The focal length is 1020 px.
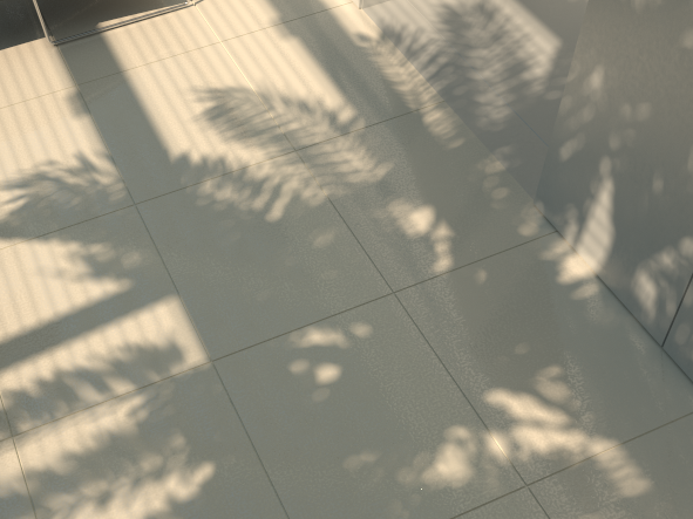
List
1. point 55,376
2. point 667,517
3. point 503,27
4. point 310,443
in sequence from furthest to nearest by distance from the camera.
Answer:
point 503,27 → point 55,376 → point 310,443 → point 667,517

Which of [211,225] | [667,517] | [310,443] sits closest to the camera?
[667,517]

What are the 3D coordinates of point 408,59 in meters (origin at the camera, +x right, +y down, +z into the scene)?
(0.34, -1.05, 5.69)

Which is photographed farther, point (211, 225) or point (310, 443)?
point (211, 225)

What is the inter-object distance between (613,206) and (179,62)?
275 centimetres

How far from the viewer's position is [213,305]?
14.5ft

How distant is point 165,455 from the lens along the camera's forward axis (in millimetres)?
3854

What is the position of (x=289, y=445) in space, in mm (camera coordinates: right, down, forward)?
(-219, 702, 3826)

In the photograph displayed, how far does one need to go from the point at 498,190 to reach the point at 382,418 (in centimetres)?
143

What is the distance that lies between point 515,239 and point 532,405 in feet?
3.13

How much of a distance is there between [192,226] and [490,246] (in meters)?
1.38

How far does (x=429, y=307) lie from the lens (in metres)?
4.29

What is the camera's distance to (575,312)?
13.7 feet

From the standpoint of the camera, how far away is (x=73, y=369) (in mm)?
4234

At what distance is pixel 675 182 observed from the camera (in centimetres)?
380

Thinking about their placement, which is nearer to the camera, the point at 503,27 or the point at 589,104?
the point at 589,104

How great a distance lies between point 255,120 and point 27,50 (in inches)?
61.5

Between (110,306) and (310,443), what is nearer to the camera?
(310,443)

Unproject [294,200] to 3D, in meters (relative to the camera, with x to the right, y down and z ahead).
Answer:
(-0.24, -0.26, 4.90)

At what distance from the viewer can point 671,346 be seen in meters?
3.93

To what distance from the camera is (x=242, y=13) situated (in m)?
6.19

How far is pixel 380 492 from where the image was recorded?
3625 mm

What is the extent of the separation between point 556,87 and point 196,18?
2.15 metres
